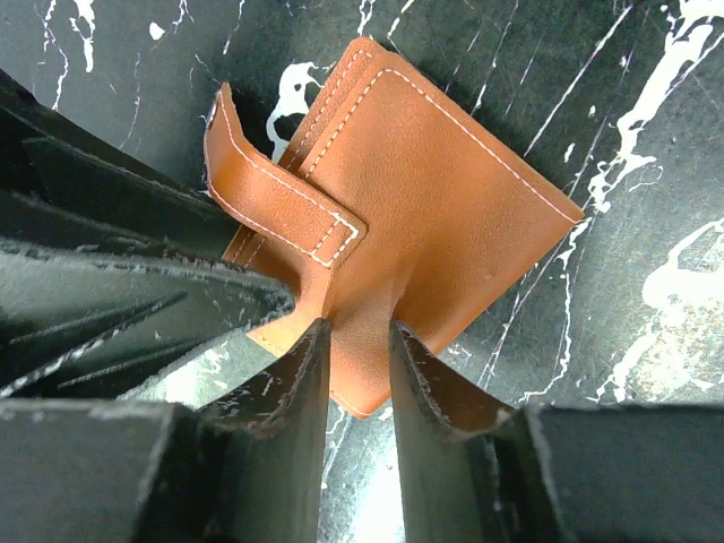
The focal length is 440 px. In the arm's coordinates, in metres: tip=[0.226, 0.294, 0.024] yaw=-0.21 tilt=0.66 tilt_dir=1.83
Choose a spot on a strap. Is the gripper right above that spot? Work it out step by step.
Strap: at (255, 191)
Going straight down, the gripper lands at: (361, 333)
Error right in the image ≈ -0.025 m
Error up in the image ≈ 0.049 m
Image right, in the arm's axes = (cos(yaw), sin(yaw)) = (cos(-0.21), sin(-0.21)) = (0.978, -0.208)
Image up, in the arm's axes = (-sin(yaw), cos(yaw)) = (0.208, 0.978)
Move = error right * image right + error up * image up = -0.025 * (0.978, -0.208) + 0.049 * (0.208, 0.978) = (-0.014, 0.053) m
New position = tip + move = (0.226, 0.294) + (-0.014, 0.053) = (0.212, 0.347) m
Distance to move = sqrt((-0.014)^2 + 0.053^2) = 0.055 m
Lined up (within 0.02 m)? 0.055 >= 0.02, so no
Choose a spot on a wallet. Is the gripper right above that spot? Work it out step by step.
Wallet: at (396, 212)
Going straight down, the gripper lands at: (361, 333)
Error right in the image ≈ 0.013 m
Error up in the image ≈ 0.043 m
Image right, in the arm's axes = (cos(yaw), sin(yaw)) = (cos(-0.21), sin(-0.21)) = (0.978, -0.208)
Image up, in the arm's axes = (-sin(yaw), cos(yaw)) = (0.208, 0.978)
Move = error right * image right + error up * image up = 0.013 * (0.978, -0.208) + 0.043 * (0.208, 0.978) = (0.022, 0.039) m
New position = tip + move = (0.226, 0.294) + (0.022, 0.039) = (0.248, 0.333) m
Distance to move = sqrt(0.022^2 + 0.039^2) = 0.045 m
Lined up (within 0.02 m)? 0.045 >= 0.02, so no
